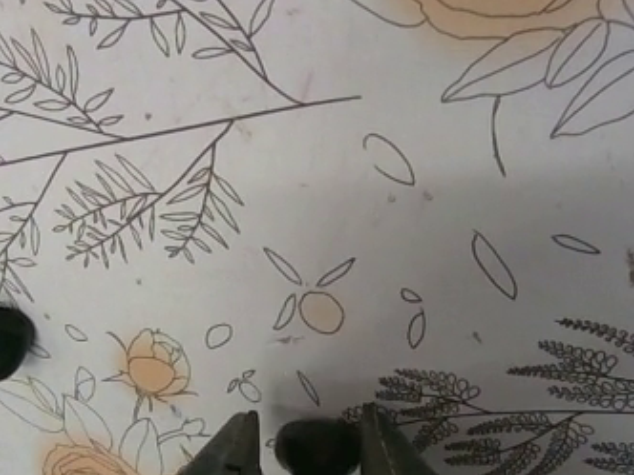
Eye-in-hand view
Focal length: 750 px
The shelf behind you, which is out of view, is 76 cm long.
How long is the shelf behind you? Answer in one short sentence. The shelf behind me is 76 cm long.
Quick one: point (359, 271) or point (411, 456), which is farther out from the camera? Point (359, 271).
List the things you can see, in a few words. Floral-patterned surface, rounded black object, dark gripper tips
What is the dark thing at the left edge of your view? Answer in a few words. A rounded black object, partly cut off
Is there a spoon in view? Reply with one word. No
